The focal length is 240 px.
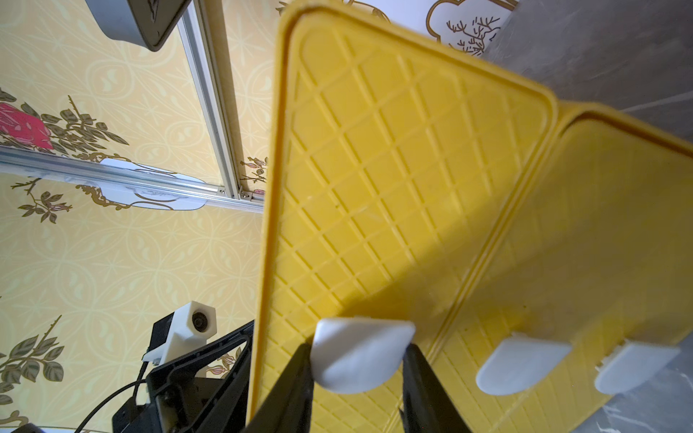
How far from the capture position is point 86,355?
509mm

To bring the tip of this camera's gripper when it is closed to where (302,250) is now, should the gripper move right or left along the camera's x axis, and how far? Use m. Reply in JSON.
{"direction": "left", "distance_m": 0.017}

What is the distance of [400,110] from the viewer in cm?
6.0

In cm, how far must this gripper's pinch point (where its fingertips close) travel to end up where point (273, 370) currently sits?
3.6

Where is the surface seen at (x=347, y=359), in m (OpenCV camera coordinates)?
(-0.002, 0.046, 0.084)

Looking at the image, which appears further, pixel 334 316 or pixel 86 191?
pixel 86 191

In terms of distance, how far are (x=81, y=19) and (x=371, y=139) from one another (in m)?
0.556

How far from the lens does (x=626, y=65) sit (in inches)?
7.09

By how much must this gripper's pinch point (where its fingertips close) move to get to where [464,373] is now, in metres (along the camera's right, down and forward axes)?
(0.050, 0.015, 0.015)

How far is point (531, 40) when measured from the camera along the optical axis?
0.267 m

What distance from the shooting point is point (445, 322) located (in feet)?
0.311

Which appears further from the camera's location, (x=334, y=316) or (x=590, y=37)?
(x=590, y=37)

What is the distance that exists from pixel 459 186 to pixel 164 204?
82.4cm

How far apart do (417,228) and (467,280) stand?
3.0 centimetres

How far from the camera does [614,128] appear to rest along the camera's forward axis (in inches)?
2.52

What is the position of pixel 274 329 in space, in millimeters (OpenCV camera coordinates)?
(-30, 40, 93)

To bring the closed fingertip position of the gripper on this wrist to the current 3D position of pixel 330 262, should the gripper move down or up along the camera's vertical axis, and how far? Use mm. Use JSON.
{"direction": "up", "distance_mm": 37}

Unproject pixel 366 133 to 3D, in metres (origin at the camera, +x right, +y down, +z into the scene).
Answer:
(0.003, -0.020, 0.062)

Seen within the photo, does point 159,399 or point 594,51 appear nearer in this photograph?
point 159,399

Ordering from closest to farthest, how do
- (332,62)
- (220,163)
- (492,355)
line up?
(332,62)
(492,355)
(220,163)

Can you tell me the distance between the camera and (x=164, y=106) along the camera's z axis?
1.567 ft

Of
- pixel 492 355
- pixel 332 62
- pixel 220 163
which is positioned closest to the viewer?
pixel 332 62

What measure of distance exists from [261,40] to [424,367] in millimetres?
448

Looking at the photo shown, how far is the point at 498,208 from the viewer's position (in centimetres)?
7.4

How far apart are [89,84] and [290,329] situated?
63.1 centimetres

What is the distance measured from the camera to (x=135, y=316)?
22.11 inches

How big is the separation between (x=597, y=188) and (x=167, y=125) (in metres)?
0.668
